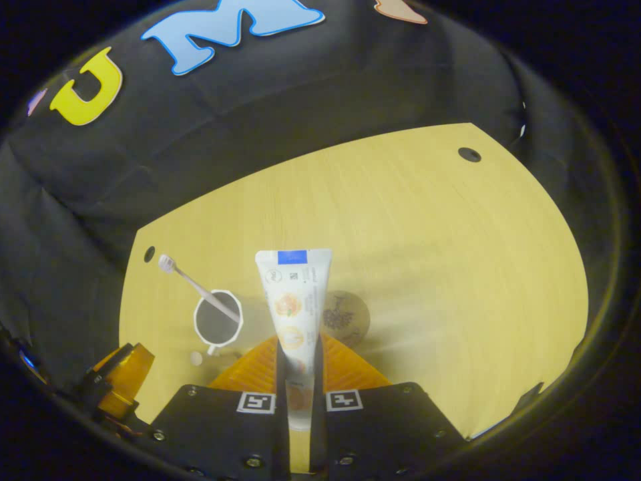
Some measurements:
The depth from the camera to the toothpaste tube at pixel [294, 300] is 4 in.
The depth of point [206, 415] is 2 in.
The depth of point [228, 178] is 22 in.
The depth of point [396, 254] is 12 in.
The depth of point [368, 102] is 16 in.
